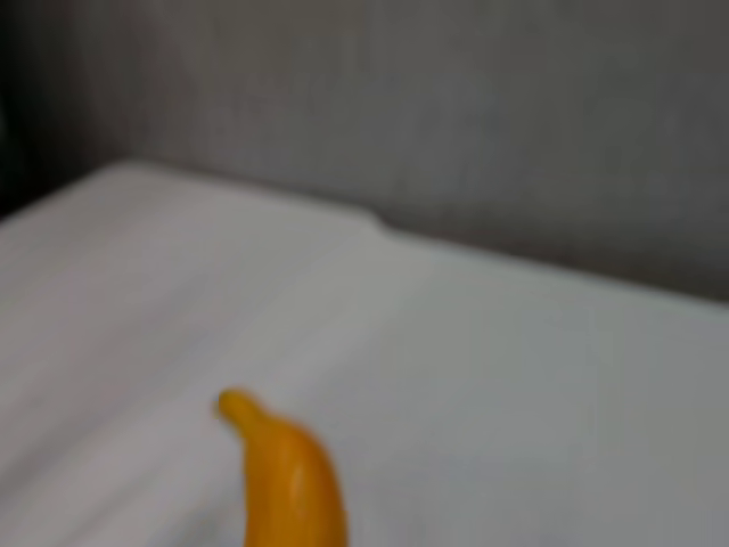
Depth of pixel [414, 474] from the viewer (cm)? Roughly is fine. Answer: 42 cm
Given 40 cm, is pixel [306, 378] nearer the camera than that? Answer: No
Depth to pixel [194, 482], please. Give it in cm. Roughly is fine. Answer: 43 cm
How far is pixel [357, 207] from pixel [194, 482] (cm)? Roughly is fine. Answer: 36 cm
